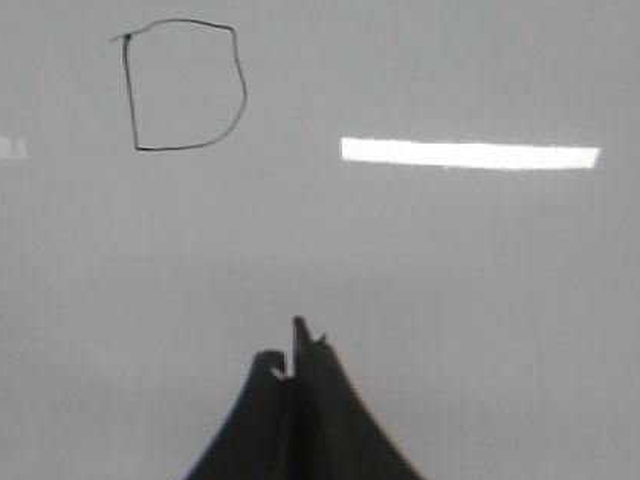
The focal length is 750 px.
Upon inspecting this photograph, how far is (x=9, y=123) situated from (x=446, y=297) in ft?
0.81

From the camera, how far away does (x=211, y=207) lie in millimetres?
384

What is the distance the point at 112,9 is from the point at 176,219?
11.7 cm

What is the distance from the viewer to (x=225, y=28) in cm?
38.4

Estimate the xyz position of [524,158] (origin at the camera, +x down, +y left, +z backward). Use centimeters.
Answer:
(-3.9, -9.8, -36.4)

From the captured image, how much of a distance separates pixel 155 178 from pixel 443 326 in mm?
164

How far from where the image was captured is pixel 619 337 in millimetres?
361

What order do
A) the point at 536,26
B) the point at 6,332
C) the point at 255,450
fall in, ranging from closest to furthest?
the point at 255,450 < the point at 536,26 < the point at 6,332

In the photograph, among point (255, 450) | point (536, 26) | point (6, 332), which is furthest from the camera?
point (6, 332)

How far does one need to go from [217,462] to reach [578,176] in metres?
0.31

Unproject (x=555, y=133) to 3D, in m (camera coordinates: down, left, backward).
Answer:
(-0.051, -0.111, -0.362)

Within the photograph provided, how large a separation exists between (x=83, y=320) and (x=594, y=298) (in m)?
0.25

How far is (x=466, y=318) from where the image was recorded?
0.37 m

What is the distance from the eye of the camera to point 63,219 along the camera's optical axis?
39.4 cm

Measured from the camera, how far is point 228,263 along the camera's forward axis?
383mm

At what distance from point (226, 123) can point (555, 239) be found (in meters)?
0.17

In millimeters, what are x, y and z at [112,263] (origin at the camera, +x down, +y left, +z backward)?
(12, 109, -391)

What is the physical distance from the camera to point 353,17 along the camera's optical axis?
1.229 ft

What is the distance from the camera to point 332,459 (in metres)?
0.08

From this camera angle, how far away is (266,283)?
38.0cm

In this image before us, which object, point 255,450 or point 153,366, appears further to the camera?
point 153,366

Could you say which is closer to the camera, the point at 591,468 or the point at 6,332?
the point at 591,468
